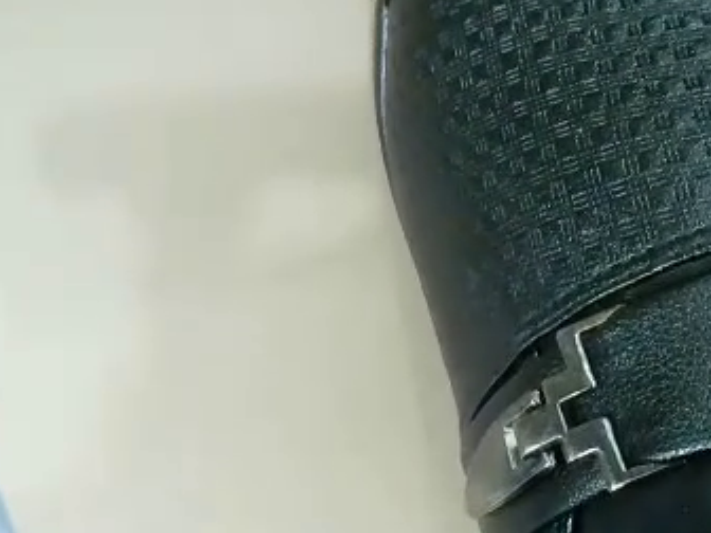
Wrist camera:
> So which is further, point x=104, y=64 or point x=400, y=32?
Point x=104, y=64.
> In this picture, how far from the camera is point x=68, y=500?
0.185 meters.
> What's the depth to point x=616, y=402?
0.098 meters.
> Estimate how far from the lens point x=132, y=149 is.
0.169 meters.
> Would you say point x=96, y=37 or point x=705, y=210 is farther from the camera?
Point x=96, y=37.
